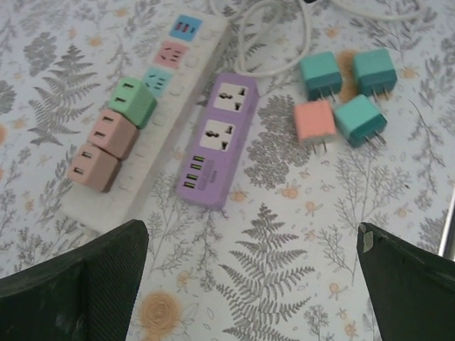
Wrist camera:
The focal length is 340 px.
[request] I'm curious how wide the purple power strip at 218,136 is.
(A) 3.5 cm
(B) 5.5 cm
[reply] B
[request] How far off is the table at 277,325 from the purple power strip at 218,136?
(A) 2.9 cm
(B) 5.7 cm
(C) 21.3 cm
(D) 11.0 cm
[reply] C
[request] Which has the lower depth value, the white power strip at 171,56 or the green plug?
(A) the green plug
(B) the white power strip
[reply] A
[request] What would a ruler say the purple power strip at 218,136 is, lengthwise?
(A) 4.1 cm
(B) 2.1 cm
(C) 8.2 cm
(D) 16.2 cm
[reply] D
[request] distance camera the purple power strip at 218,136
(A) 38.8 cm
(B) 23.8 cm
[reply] A
